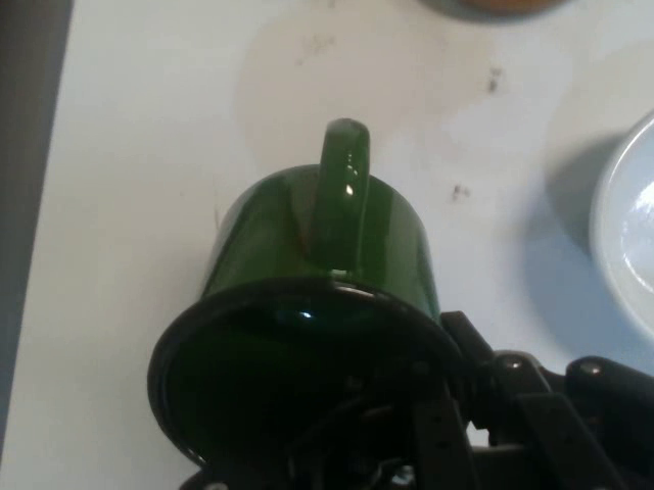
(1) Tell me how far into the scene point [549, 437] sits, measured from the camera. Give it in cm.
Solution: 10.4cm
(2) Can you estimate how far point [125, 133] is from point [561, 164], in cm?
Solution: 27.7cm
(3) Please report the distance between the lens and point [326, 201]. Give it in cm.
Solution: 14.4cm
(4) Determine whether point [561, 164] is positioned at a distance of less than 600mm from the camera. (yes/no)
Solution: Yes
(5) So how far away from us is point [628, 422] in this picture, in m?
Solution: 0.129m
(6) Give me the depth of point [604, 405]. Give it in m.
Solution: 0.134m
